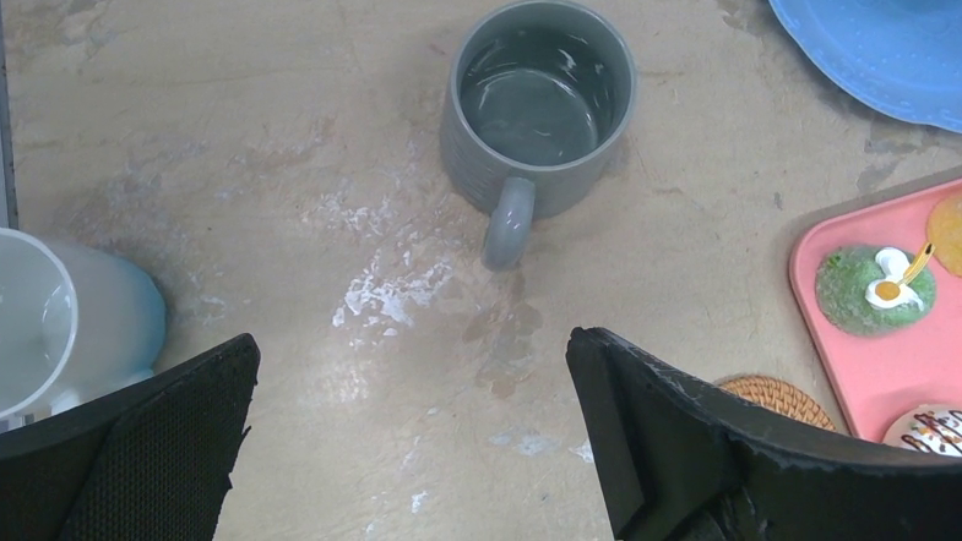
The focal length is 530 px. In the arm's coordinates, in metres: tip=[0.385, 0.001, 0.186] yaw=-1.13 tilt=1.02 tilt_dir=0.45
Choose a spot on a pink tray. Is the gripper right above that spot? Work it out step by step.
Pink tray: pixel (895, 372)
Where the gripper would land: (440, 349)
Gap right in the picture ≈ 0.272 m
Gap up in the picture ≈ -0.014 m
Picture right, in the arm's axes = (cos(yaw), sin(yaw)) = (cos(-1.13), sin(-1.13)) = (0.427, -0.904)
Picture up, in the arm's axes = (-sin(yaw), cos(yaw)) = (0.904, 0.427)
Move = gap right × picture right + gap up × picture up = 0.272 × (0.427, -0.904) + (-0.014) × (0.904, 0.427) = (0.103, -0.252) m
Target = tip + move = (0.385, 0.001) + (0.103, -0.252) = (0.488, -0.251) m
Length of the move = √(0.103² + (-0.252)²) = 0.272 m
Lined up (within 0.02 m)? 0.272 ≥ 0.02, so no
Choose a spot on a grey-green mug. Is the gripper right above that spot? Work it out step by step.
Grey-green mug: pixel (541, 91)
Where the gripper would land: (440, 349)
Gap right in the picture ≈ 0.062 m
Gap up in the picture ≈ 0.158 m
Picture right, in the arm's axes = (cos(yaw), sin(yaw)) = (cos(-1.13), sin(-1.13)) = (0.427, -0.904)
Picture up, in the arm's axes = (-sin(yaw), cos(yaw)) = (0.904, 0.427)
Move = gap right × picture right + gap up × picture up = 0.062 × (0.427, -0.904) + 0.158 × (0.904, 0.427) = (0.169, 0.011) m
Target = tip + move = (0.385, 0.001) + (0.169, 0.011) = (0.554, 0.012) m
Length of the move = √(0.169² + 0.011²) = 0.169 m
Lined up (within 0.02 m)? 0.169 ≥ 0.02, so no
